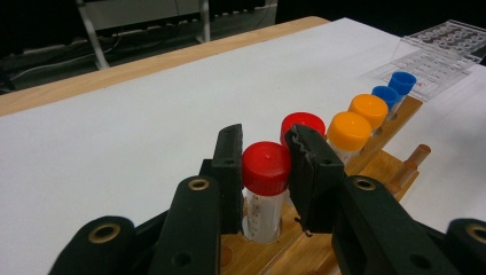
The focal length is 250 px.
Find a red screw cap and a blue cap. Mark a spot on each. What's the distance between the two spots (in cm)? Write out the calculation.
Red screw cap: at (265, 156), depth ≈ 8.8 cm
Blue cap: at (402, 83), depth ≈ 18.3 cm
Gap in the image plane ≈ 12.0 cm
Depth gap = 18.3 - 8.8 = 9.5 cm
Straight-line distance = √(gap in the image plane² + depth gap²) = √(12.0² + 9.5²) = 15.3 cm
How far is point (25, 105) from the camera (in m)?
0.36
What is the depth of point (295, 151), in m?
0.09
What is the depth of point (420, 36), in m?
0.39
